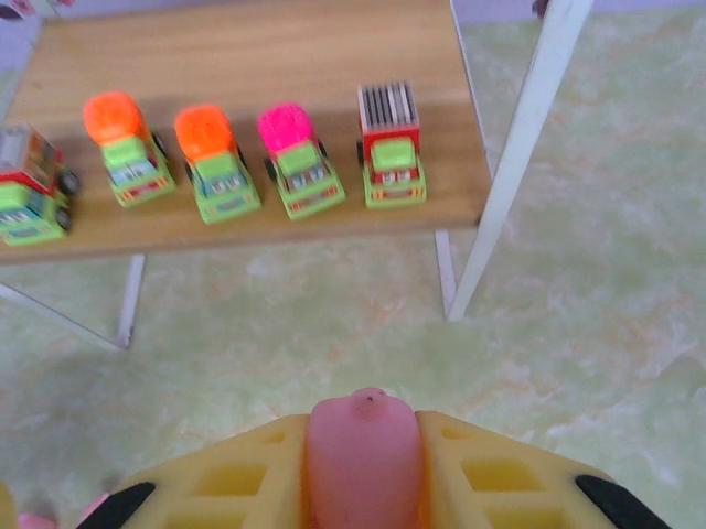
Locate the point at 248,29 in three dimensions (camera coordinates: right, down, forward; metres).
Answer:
(-0.073, -0.160, 0.288)

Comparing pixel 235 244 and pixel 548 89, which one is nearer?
pixel 548 89

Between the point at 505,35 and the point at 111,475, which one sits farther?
the point at 505,35

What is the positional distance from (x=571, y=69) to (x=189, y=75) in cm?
40.6

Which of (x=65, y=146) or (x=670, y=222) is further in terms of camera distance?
(x=670, y=222)

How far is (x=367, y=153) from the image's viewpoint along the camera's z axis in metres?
0.203

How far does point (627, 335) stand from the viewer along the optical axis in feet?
1.115

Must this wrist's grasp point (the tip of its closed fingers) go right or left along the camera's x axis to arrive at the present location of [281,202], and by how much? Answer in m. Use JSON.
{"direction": "left", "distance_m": 0.040}

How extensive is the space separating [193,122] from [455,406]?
0.865ft

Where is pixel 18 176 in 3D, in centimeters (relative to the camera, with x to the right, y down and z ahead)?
(-16.1, -4.2, 20.3)

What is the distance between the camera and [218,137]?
0.664ft

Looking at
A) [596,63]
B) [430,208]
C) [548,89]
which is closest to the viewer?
[548,89]

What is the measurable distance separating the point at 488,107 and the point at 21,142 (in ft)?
1.326

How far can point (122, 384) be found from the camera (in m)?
0.353

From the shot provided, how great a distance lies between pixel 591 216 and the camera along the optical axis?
388mm

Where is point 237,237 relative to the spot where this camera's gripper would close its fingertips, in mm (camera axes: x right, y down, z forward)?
(-62, -51, 126)

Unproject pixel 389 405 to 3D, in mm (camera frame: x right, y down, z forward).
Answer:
(7, 27, 84)

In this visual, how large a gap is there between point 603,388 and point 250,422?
0.272 metres

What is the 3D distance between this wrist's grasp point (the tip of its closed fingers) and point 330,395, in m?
0.254

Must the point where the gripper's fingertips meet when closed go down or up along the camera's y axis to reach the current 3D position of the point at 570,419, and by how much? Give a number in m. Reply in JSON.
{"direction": "down", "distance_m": 0.078}

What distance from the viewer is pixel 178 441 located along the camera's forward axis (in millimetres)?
330

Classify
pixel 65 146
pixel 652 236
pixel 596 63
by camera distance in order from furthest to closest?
1. pixel 596 63
2. pixel 652 236
3. pixel 65 146

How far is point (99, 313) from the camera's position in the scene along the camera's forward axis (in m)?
0.382

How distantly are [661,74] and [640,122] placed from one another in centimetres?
7.6

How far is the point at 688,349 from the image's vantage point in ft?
1.089

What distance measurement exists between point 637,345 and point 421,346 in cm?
16.9

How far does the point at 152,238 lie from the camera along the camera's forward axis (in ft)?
0.723
